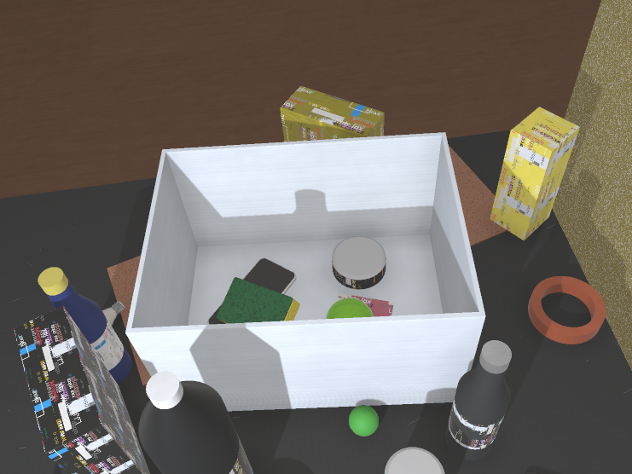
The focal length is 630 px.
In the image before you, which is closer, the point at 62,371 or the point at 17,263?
the point at 62,371

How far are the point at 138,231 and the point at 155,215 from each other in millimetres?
290

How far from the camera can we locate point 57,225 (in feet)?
3.65

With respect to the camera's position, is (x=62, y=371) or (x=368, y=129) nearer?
(x=62, y=371)

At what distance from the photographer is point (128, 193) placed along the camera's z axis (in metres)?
1.15

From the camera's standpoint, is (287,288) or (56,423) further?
(287,288)

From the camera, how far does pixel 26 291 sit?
102.4 centimetres

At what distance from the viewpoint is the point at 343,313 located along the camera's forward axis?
2.867 feet

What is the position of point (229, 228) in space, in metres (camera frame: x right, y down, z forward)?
(-0.141, -0.015, 1.017)

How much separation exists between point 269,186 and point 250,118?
1.79 metres

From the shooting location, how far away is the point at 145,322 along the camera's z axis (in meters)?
0.75

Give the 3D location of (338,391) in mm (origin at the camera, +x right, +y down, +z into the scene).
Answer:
(29, 204, 825)

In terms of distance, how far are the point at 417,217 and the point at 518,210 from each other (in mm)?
157

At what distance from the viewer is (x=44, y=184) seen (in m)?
2.49

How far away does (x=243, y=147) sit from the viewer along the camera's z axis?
0.88 meters

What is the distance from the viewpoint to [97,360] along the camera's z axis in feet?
2.67

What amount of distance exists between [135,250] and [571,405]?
2.355 ft
